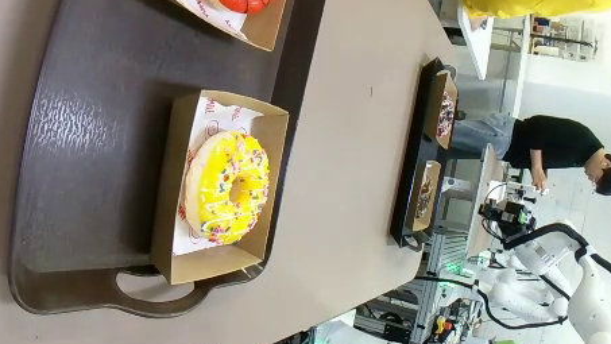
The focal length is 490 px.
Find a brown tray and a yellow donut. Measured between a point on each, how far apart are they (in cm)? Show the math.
Brown tray: at (126, 50), depth ≈ 29.2 cm
Yellow donut: at (228, 172), depth ≈ 37.7 cm
Offset across the image ≈ 9.5 cm
Depth offset = 37.7 − 29.2 = 8.5 cm
Straight-line distance = √(offset across the image² + depth offset²) = √(9.5² + 8.5²) = 12.7 cm
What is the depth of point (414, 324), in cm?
274.1
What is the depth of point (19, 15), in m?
0.211
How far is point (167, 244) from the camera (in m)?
0.337
